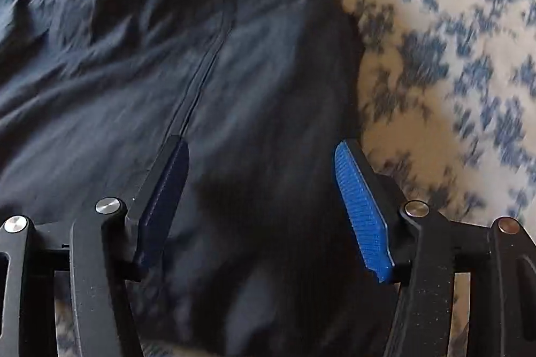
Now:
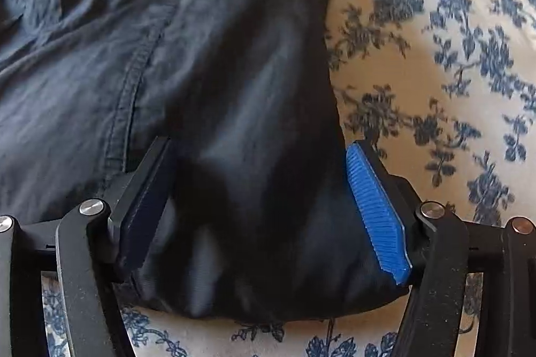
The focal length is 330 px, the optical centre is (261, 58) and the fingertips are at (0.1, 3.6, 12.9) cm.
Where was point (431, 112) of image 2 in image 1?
[444, 181]
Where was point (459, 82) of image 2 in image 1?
[472, 153]
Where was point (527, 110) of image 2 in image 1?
[530, 183]
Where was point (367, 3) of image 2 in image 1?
[396, 64]
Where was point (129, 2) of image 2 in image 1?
[163, 41]
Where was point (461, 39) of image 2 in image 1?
[480, 109]
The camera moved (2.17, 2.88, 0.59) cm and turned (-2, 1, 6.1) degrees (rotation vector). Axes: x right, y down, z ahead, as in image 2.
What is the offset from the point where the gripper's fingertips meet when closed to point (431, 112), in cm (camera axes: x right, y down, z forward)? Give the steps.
Match in image 1: (444, 181)
Lens distortion: too large to triangulate
Depth by eye: about 18.3 cm
Right of the camera: about 10.5 cm
Down from the camera: about 3.4 cm
From the fingertips = (right, down, depth) - fingertips = (10.5, 3.4, 18.3) - (0.1, 3.6, 12.9) = (10.4, -0.2, 5.4) cm
Would the fingertips close on that exact spot? no
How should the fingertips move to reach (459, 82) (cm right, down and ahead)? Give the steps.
Match in image 1: (472, 153)
Lens distortion: too large to triangulate
Depth by eye: about 19.4 cm
Right of the camera: about 13.4 cm
Down from the camera: about 1.7 cm
From the fingertips = (right, down, depth) - fingertips = (13.4, 1.7, 19.4) - (0.1, 3.6, 12.9) = (13.3, -1.9, 6.5) cm
Would the fingertips close on that exact spot? no
